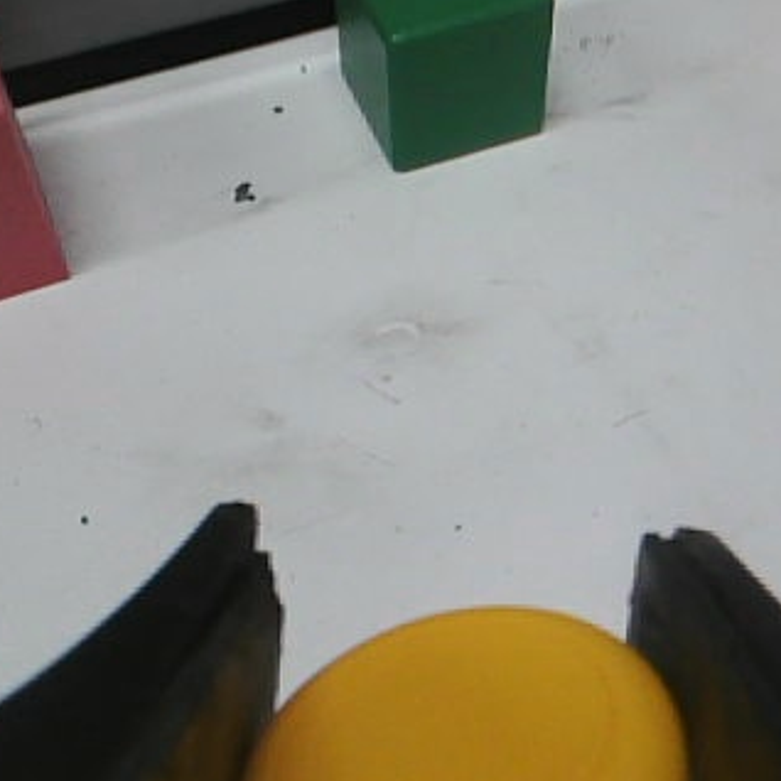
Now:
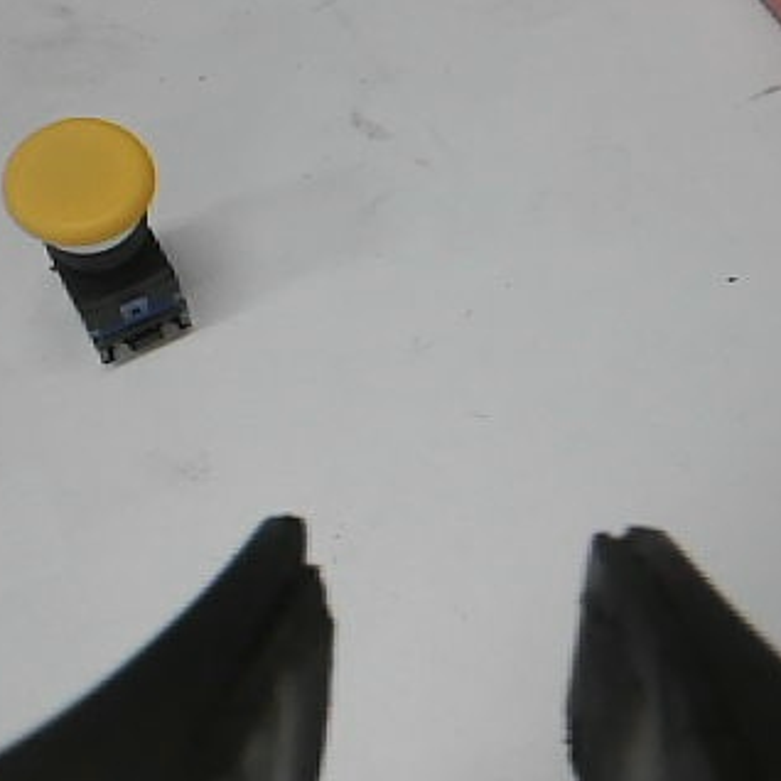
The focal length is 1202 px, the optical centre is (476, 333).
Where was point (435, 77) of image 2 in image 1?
out of view
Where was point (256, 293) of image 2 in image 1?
out of view
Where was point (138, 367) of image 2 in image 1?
out of view
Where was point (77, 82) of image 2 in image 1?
[282, 527]
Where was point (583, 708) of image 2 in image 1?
on the gripper
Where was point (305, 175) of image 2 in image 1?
hidden
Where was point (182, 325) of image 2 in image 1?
out of view
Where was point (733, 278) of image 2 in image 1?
out of view
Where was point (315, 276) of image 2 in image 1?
out of view
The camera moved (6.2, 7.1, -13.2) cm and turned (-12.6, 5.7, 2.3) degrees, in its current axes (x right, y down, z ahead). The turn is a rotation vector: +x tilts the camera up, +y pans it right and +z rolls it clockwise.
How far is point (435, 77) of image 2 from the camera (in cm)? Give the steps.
Match in image 1: out of view, so can't triangulate
Depth by eye ≈ 42.2 cm
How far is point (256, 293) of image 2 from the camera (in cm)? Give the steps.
Match in image 1: out of view, so can't triangulate
Depth by eye ≈ 38.2 cm
